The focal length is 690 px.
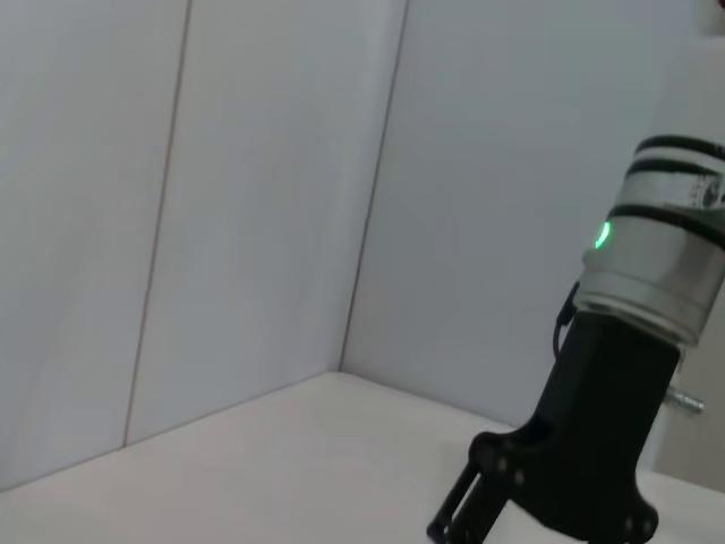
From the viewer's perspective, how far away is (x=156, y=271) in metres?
0.54

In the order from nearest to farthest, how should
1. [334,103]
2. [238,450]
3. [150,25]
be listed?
[150,25] → [238,450] → [334,103]

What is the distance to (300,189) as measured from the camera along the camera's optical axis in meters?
0.71

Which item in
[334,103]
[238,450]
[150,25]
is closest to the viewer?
[150,25]

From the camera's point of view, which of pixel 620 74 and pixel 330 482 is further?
pixel 620 74

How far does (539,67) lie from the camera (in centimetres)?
78.3

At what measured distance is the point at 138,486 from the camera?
49.6 centimetres

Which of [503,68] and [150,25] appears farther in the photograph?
[503,68]

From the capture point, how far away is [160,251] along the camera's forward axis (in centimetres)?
53.8

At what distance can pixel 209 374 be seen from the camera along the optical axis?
63.8 centimetres

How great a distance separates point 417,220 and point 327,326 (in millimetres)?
172

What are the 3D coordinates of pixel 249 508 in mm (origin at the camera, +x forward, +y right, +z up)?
(497, -75, -167)

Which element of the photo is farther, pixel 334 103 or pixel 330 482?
pixel 334 103

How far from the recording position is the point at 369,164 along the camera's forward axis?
2.785ft

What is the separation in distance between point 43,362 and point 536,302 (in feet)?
1.75

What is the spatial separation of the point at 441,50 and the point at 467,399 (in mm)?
420

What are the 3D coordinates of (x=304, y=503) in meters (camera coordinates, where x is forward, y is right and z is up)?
(0.519, -0.038, -0.171)

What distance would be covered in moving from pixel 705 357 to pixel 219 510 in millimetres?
547

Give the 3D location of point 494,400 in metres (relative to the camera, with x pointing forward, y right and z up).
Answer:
(0.823, 0.166, -0.150)

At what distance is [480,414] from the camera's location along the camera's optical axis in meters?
0.83

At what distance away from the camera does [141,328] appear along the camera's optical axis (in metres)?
0.54

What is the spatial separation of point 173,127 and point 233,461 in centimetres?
27.0

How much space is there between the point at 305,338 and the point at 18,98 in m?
0.46
